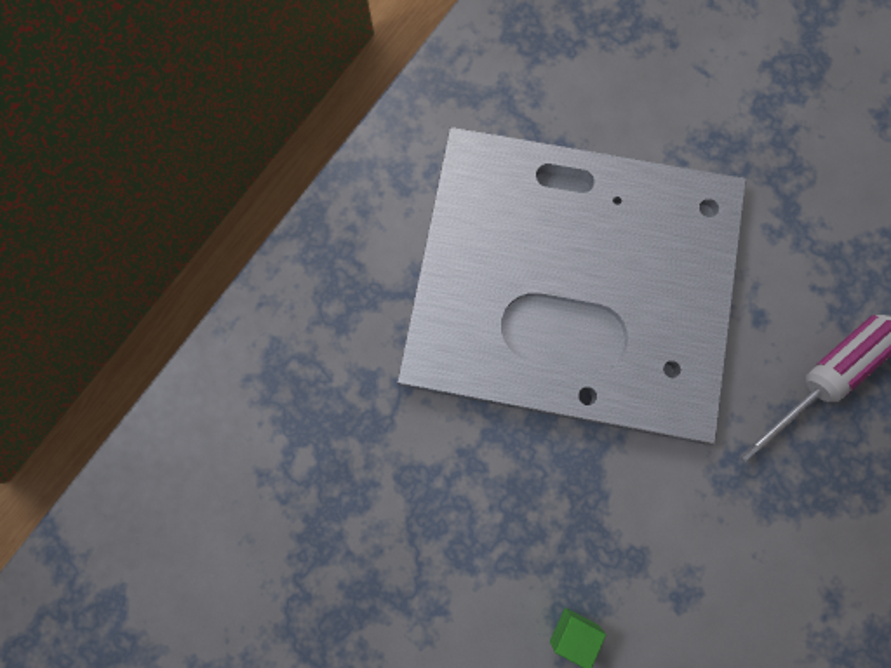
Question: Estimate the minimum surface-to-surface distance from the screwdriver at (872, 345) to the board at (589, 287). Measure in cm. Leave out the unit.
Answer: 1.5

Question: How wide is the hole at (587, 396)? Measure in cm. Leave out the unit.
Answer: 1.0

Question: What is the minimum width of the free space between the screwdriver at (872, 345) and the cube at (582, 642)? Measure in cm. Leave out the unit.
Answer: 11.3

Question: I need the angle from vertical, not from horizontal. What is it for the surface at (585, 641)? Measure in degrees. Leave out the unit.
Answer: 90

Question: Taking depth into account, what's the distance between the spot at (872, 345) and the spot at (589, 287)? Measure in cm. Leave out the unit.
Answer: 14.8

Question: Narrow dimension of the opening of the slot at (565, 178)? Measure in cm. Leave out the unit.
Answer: 1.4

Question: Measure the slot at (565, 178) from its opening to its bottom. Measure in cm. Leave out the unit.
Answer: 1.2

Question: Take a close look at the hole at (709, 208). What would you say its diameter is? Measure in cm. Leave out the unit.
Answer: 1.1

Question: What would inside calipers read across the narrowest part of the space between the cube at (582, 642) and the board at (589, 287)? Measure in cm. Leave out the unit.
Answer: 9.6

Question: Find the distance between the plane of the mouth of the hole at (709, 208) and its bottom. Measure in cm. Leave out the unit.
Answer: 0.8

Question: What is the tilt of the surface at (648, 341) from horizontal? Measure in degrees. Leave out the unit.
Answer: 0

